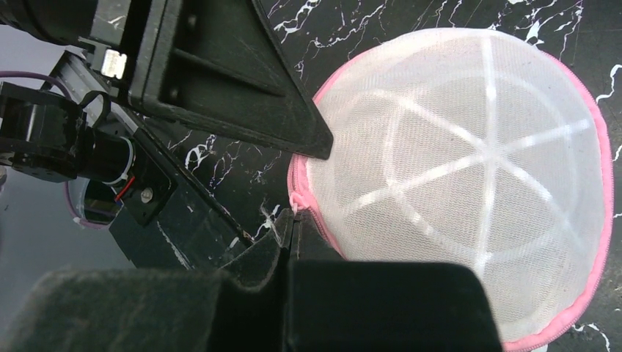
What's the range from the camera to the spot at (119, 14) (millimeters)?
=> 112 millimeters
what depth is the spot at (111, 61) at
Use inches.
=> 4 inches
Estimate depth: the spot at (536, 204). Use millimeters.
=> 136 millimeters
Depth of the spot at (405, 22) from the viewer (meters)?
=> 0.30 meters
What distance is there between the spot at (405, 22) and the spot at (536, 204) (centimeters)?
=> 23 centimeters
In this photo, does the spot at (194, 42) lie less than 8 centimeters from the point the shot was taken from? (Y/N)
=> N
